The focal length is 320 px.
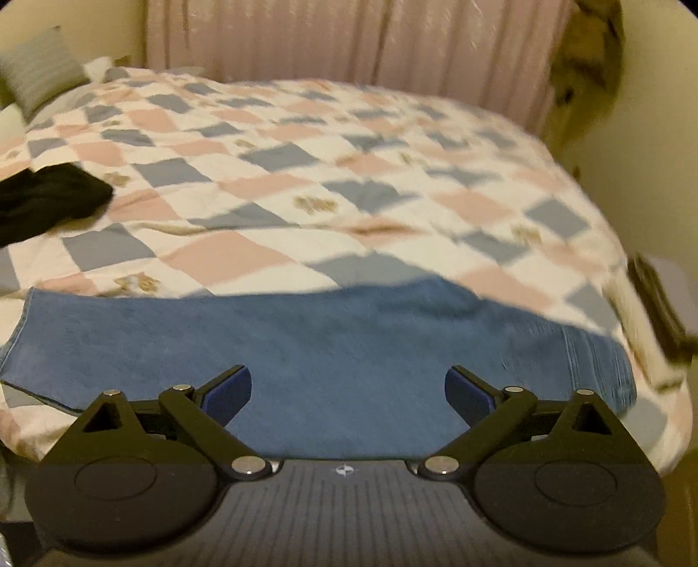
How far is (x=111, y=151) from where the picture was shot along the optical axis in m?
0.576

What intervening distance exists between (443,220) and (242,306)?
1.388 ft

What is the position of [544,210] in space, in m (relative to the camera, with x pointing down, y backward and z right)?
(-0.211, -0.665, 0.476)

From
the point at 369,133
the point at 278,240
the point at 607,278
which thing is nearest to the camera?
the point at 278,240

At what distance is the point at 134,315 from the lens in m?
0.355

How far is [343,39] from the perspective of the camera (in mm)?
1361

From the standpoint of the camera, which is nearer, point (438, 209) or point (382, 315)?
point (382, 315)

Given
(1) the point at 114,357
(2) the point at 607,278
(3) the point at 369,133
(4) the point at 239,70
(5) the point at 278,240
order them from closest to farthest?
1. (1) the point at 114,357
2. (5) the point at 278,240
3. (2) the point at 607,278
4. (3) the point at 369,133
5. (4) the point at 239,70

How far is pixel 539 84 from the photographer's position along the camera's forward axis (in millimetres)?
1413

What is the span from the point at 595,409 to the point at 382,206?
585 mm

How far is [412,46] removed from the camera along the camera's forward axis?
4.493 feet

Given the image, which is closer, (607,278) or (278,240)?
(278,240)

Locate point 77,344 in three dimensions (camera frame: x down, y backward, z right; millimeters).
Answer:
(60, -308, -348)

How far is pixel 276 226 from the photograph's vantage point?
52.4 cm

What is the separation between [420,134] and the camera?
893mm

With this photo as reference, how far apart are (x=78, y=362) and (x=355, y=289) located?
1.234ft

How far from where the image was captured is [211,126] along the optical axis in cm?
76.5

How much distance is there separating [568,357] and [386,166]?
1.866 feet

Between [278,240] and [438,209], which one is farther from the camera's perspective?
[438,209]

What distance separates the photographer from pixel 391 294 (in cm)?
41.7

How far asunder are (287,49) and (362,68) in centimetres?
44.0

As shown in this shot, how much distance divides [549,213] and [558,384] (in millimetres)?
484

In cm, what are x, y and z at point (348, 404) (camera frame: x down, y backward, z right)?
(11.0, -32.4, 0.0)
